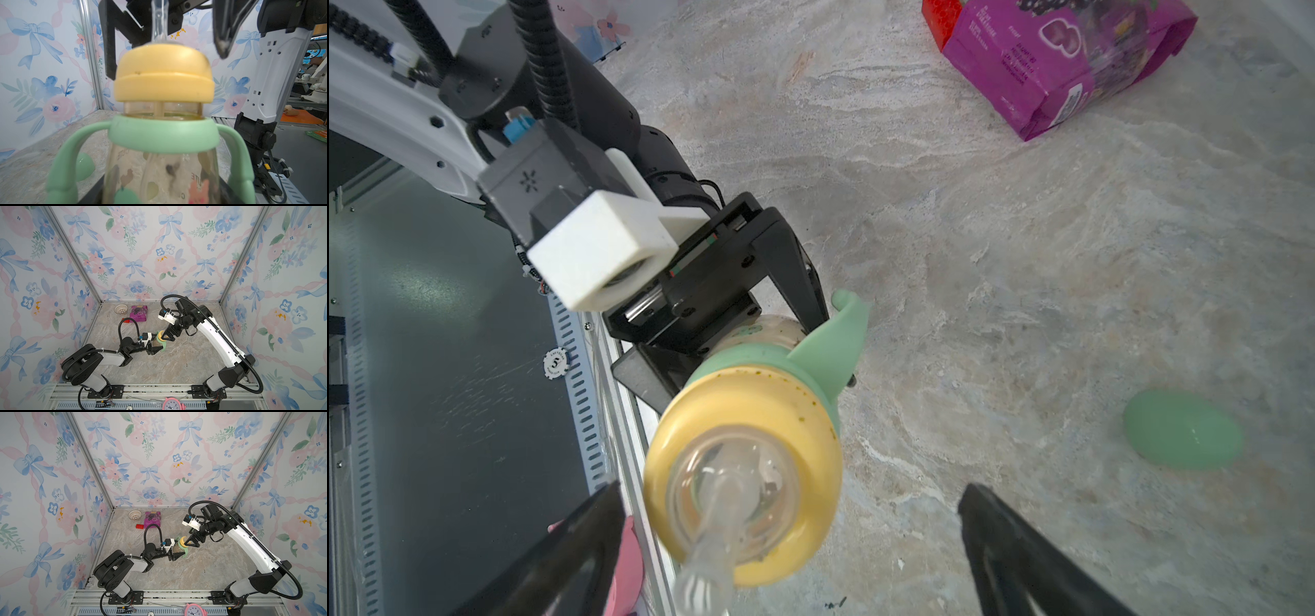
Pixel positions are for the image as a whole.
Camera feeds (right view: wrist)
Prompt: Tool tip moves 18 centimetres along its heading. Still short of the mint-green dome cap near (1183, 429) afterwards? Return a boolean.
Response: False

Prompt: Does the mint-green dome cap near (1183, 429) appear on the left or right relative to the tool tip?
Response: Right.

